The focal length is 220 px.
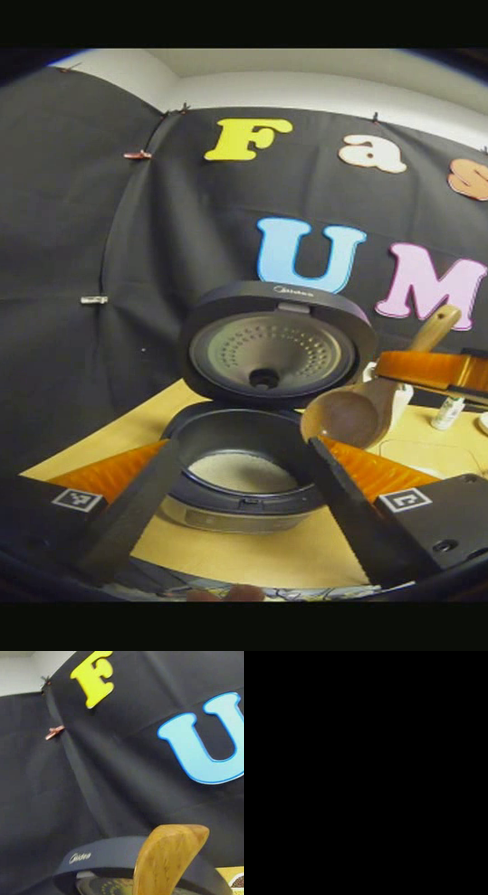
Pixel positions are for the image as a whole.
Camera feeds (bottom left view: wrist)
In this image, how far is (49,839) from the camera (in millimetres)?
927

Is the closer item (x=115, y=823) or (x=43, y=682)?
(x=115, y=823)

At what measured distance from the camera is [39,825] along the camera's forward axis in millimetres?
935

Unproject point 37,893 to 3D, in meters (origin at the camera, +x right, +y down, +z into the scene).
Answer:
(-0.444, 0.628, 0.847)

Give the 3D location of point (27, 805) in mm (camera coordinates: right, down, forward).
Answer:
(-451, 151, 953)

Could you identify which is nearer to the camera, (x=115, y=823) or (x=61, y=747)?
(x=115, y=823)

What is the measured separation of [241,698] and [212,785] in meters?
0.363

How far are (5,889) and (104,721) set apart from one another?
3.321 feet

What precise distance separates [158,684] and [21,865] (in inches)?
42.26

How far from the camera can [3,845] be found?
866 millimetres

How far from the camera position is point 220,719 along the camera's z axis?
2.148ft

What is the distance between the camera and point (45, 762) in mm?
1072

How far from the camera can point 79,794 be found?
1093mm

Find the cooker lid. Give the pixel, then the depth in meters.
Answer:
(115,871), 0.174 meters

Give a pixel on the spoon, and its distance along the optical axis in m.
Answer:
[162, 871], 0.097 m

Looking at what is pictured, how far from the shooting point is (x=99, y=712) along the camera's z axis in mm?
975

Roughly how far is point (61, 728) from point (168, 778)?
666 mm

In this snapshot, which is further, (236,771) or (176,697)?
(176,697)

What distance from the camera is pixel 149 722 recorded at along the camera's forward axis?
828mm
